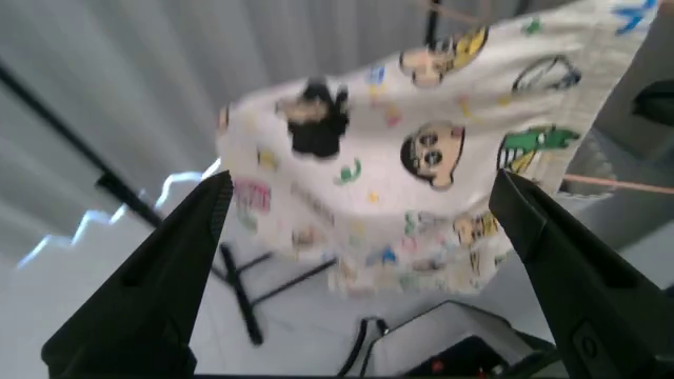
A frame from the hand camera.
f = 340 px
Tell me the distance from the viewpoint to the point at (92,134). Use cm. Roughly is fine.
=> Depth: 113 centimetres.
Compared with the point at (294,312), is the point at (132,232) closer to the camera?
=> Nope.
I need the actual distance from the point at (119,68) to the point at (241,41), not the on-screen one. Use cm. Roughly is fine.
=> Roughly 38 centimetres.
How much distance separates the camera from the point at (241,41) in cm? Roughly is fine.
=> The point at (241,41) sits about 113 centimetres away.
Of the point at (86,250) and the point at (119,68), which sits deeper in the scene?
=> That would be the point at (86,250).
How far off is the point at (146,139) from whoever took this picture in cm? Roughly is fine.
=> About 126 centimetres.
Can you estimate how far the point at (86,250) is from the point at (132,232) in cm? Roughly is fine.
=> Roughly 18 centimetres in a straight line.
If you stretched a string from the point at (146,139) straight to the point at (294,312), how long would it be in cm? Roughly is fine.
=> The distance is about 83 centimetres.
